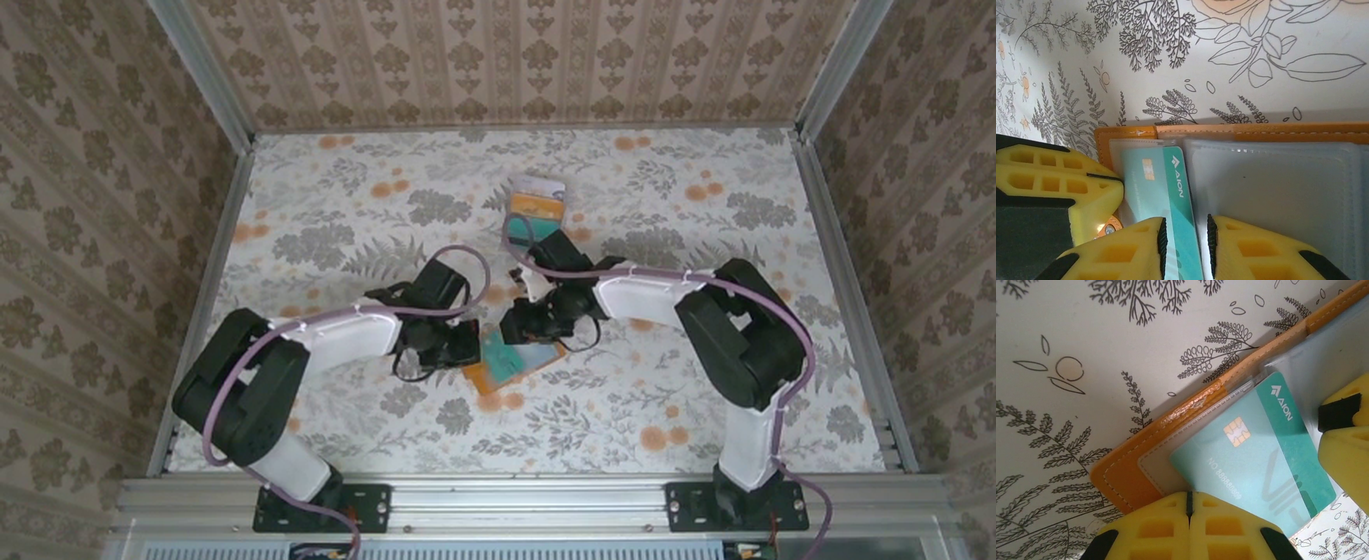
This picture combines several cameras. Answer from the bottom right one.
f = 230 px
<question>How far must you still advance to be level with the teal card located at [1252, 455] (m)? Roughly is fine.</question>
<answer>About 0.01 m, forward only.</answer>
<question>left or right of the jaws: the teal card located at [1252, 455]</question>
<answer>I'm going with right.</answer>
